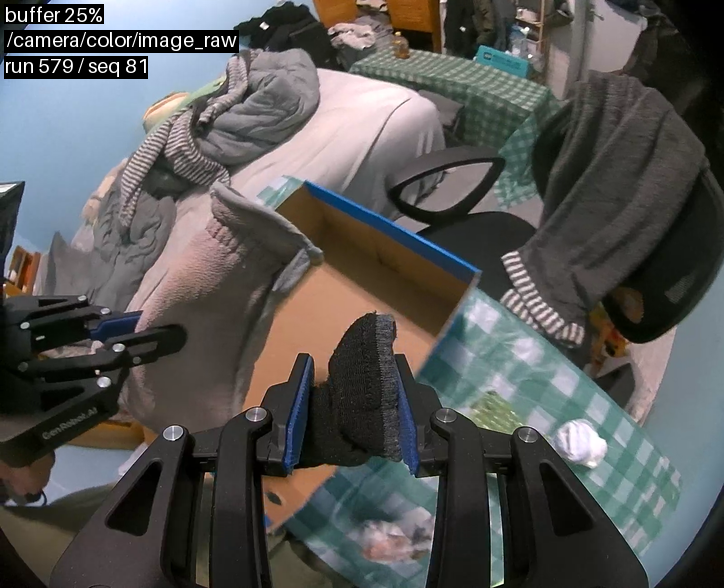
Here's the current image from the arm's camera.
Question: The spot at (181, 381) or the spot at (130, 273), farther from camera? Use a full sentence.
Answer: Of the spot at (181, 381) and the spot at (130, 273), the more remote from the camera is the spot at (130, 273).

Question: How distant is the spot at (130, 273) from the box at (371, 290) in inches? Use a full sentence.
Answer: As the crow flies, the box at (371, 290) to the spot at (130, 273) is 40.1 inches.

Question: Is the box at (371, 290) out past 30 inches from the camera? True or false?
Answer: false

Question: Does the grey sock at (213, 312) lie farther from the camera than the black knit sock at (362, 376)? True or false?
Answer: true

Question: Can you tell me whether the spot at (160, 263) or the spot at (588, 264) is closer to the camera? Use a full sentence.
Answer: Of the spot at (160, 263) and the spot at (588, 264), the lower depth value goes to the spot at (588, 264).

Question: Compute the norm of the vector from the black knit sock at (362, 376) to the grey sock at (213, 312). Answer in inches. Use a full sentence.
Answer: The actual distance between the black knit sock at (362, 376) and the grey sock at (213, 312) is close to 4.2 inches.

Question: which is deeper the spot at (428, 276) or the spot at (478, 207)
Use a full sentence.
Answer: Ranking the spot at (428, 276) and the spot at (478, 207) by depth, the farther comes out as the spot at (478, 207).

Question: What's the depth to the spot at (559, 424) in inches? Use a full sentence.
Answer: The range from the camera to the spot at (559, 424) is 9.3 inches.

